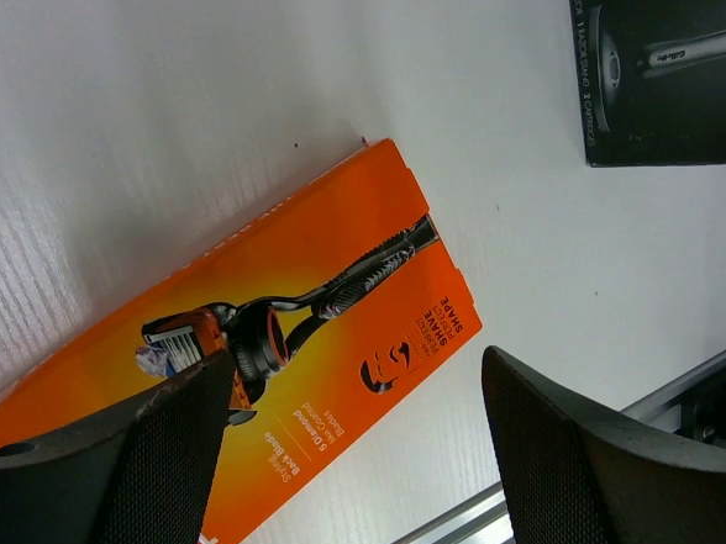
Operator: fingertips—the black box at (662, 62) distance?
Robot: around 0.194 metres
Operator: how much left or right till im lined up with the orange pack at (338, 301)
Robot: left by 0.006 metres
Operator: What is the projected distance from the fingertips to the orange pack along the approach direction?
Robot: around 0.041 metres
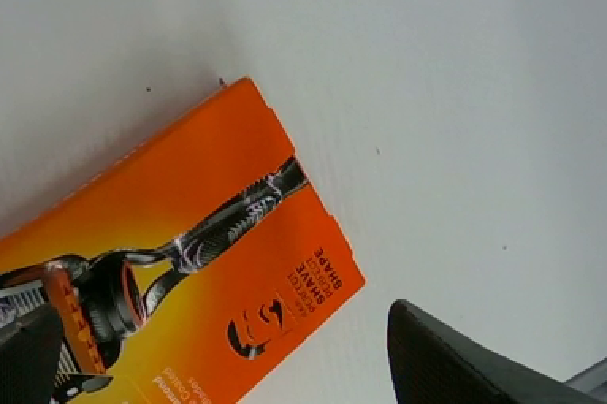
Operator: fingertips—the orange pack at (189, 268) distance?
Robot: around 0.076 metres
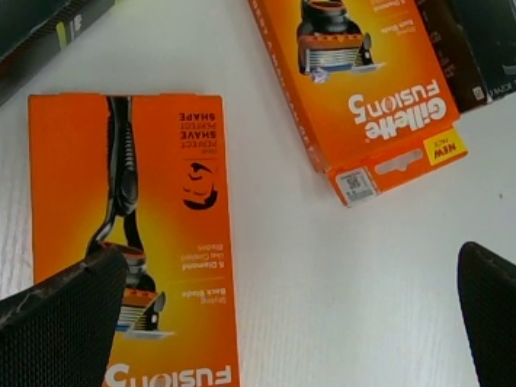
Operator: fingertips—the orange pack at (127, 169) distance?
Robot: around 0.169 metres
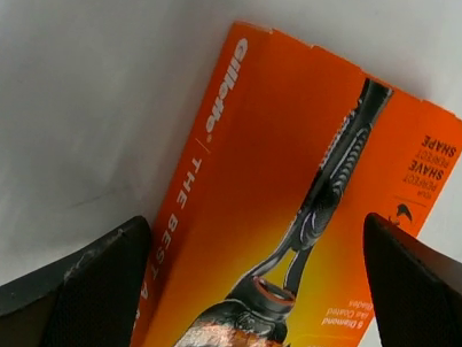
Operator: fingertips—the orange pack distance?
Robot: around 0.034 metres
